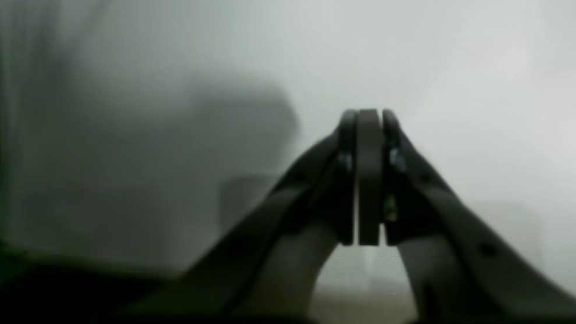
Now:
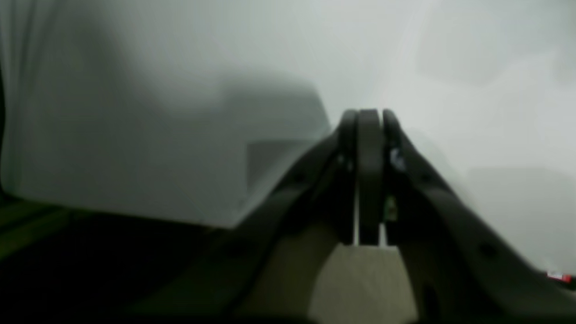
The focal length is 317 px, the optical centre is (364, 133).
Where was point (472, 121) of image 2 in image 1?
[452, 172]
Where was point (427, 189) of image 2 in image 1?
on the gripper
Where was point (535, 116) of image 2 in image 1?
[505, 168]
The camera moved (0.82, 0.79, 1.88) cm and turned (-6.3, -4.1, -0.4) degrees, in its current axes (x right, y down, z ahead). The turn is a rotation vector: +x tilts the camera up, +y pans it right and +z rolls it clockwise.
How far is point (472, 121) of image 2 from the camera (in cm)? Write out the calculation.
In image 1: (452, 172)
Lens distortion: small
Without the rotation = (452, 172) rotated by (6.3, 4.1, 0.4) degrees = (476, 138)
Shift in y = 138 - 121 = 17 px
Pixels from centre = 138 - 133 = 5 px
Depth = (focal length * move down - pixels from centre * move ahead) / shift = (317 * 0.79 - 5 * 1.88) / 17 = (250.43 - 9.4) / 17 = 241.03 / 17 = 14.2 cm
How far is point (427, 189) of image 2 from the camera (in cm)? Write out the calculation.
In image 1: it moves with the camera, so can't triangulate
Depth ≈ 7.8 cm
